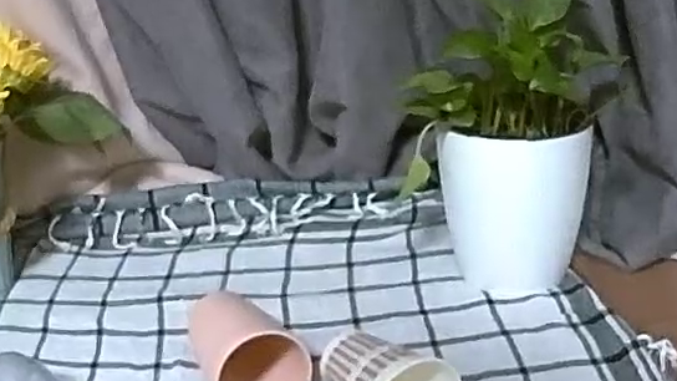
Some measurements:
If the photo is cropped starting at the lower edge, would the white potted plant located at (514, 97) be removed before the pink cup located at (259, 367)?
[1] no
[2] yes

[1] no

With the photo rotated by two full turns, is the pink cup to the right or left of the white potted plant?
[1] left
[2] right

[1] left

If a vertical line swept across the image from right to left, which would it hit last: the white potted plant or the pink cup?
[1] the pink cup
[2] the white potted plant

[1] the pink cup

